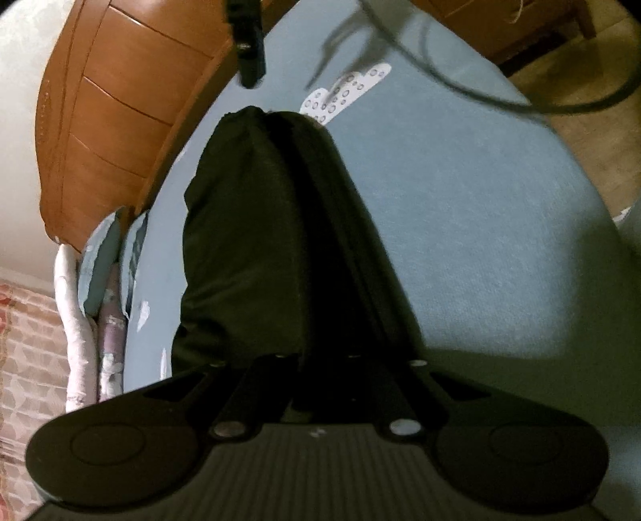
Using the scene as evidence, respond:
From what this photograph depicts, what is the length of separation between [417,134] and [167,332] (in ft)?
1.424

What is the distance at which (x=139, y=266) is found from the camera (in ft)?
2.818

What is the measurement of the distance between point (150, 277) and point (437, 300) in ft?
2.333

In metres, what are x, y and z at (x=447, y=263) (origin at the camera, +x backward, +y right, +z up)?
(-0.121, 0.057, 0.002)

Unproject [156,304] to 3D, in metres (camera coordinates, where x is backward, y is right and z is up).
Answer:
(-0.532, -0.318, -0.071)

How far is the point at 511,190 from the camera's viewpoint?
0.339 feet

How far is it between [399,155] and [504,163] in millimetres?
64

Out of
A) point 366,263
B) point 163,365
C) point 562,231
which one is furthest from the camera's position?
point 163,365

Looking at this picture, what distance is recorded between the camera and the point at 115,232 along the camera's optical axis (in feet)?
3.139

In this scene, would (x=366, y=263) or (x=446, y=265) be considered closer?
(x=446, y=265)

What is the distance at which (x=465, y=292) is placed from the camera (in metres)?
0.111

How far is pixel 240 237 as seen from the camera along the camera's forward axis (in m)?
0.231

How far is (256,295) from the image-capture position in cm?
20.5

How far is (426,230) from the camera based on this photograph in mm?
133

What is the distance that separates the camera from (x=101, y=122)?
2.261ft

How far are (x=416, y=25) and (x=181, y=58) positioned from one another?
0.667 m

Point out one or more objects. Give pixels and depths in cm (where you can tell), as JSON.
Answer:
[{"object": "black garment", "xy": [257, 241]}, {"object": "white printed motif", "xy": [345, 94], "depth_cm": 21.9}, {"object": "blue bed sheet", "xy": [480, 225], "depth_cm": 11.2}, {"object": "glossy wooden headboard", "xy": [116, 120], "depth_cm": 69.5}]

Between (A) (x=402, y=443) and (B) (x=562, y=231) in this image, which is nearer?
(A) (x=402, y=443)
